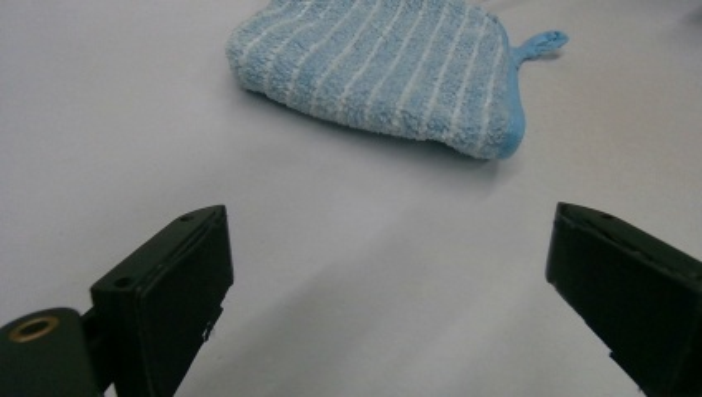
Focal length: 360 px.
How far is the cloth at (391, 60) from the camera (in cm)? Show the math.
Real span ≈ 15.4 cm
Opposite edges: (242, 24), (519, 91)
Span in the image = sqrt((519 - 242)^2 + (91 - 24)^2) = 285 px
Distance from the camera = focal length * real span / span in the image = 360 * 15.4 / 285 = 19.5 cm
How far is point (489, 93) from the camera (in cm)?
18.5
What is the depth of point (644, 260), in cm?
6.7
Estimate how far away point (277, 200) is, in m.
0.165
